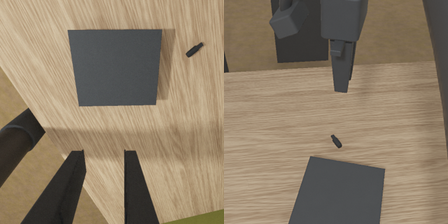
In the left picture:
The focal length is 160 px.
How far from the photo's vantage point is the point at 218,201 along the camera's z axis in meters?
0.543

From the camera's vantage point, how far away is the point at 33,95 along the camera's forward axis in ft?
1.317

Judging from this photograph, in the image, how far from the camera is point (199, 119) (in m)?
0.404

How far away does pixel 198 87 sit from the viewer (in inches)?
14.47

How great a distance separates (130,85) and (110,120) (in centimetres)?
12.7

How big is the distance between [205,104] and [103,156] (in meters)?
0.317

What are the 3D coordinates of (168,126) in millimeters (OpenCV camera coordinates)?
(156, 40, 419)

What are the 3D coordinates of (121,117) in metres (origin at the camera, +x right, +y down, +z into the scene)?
(0.026, 0.014, 0.414)

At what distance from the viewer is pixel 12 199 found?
181.6 cm

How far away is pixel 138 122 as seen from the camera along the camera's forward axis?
1.370 feet

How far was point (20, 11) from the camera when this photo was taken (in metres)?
0.325

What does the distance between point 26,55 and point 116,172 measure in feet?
1.300

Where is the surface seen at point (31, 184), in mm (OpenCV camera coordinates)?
(-818, 740, 1703)

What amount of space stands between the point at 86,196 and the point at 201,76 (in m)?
1.794

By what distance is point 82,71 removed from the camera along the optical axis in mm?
327

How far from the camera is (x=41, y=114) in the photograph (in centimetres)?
42.3
